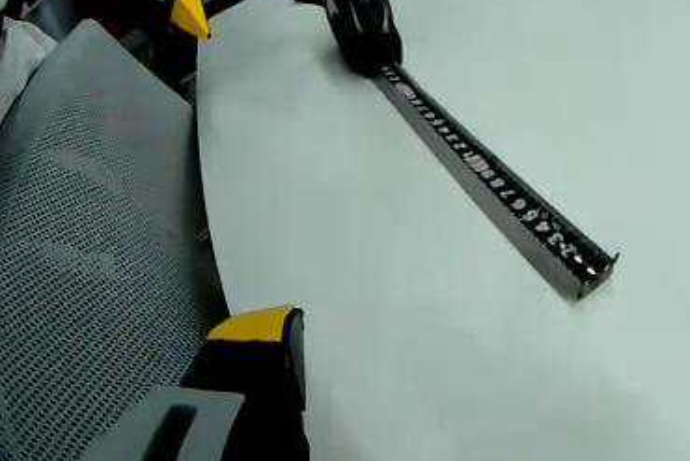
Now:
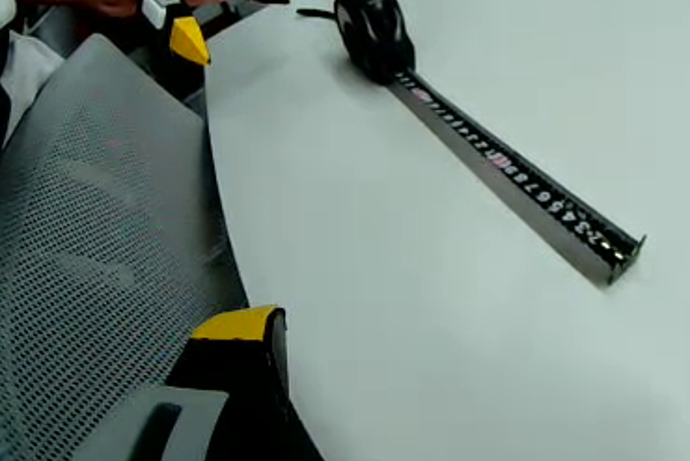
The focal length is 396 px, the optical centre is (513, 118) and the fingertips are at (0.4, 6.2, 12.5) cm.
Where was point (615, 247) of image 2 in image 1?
[588, 261]
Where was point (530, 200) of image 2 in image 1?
[504, 207]
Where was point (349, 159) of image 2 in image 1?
[329, 154]
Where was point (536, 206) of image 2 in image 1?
[509, 214]
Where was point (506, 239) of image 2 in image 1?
[481, 247]
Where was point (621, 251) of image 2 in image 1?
[594, 266]
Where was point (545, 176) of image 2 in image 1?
[522, 182]
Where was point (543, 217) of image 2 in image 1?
[516, 226]
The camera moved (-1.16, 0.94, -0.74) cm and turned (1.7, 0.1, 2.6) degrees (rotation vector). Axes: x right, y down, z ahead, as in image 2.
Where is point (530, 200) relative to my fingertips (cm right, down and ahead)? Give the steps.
In image 1: (504, 207)
Lens distortion: small
Without the rotation = (504, 207) rotated by (-1.7, -0.1, -2.6) degrees = (508, 220)
Parallax in x = 508 - 530 = -22 px
Pixels from centre = 508 - 513 = -5 px
Depth = (focal length * move right - pixels from centre * move ahead) / parallax = (396 * (-1.16) - (-5) * (-0.74)) / (-22) = (-459.36 - 3.7) / (-22) = -463.06 / (-22) = 21.0 cm
Right of the camera = (x - centre x) * depth / focal length = (530 - 513) * 21.0 / 396 = 0.9 cm
Down from the camera = (y - centre y) * depth / focal length = (200 - 118) * 21.0 / 396 = 4.3 cm
Offset = (right, down, depth) - fingertips = (0.9, 4.3, 21.0) - (0.4, 6.2, 12.5) = (0.5, -1.9, 8.5) cm
Between the fingers? no
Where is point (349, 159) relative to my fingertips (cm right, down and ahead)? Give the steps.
In image 1: (329, 154)
Lens distortion: too large to triangulate
Depth by eye ≈ 25.9 cm
Right of the camera ≈ -11.4 cm
Down from the camera ≈ 2.9 cm
Offset = (right, down, depth) - fingertips = (-11.4, 2.9, 25.9) - (0.4, 6.2, 12.5) = (-11.8, -3.3, 13.4) cm
Between the fingers? no
